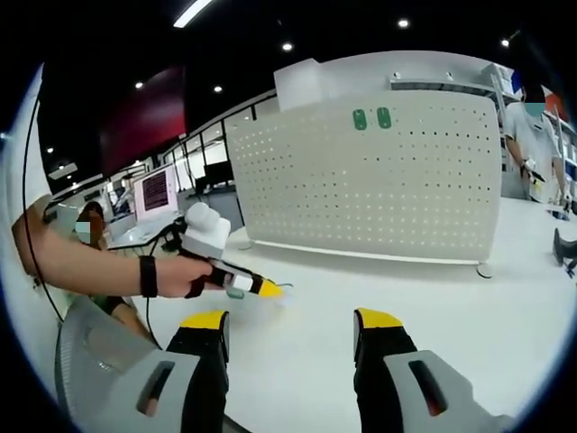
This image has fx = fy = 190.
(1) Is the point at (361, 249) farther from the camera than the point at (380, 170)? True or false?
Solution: True.
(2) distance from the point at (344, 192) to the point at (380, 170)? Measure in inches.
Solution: 3.8 in.
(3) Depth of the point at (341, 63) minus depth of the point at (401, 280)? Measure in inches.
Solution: 67.6 in.
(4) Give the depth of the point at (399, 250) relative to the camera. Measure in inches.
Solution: 15.2 in.
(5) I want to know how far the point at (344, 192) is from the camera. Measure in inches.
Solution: 16.1 in.
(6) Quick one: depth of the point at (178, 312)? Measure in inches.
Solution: 12.9 in.
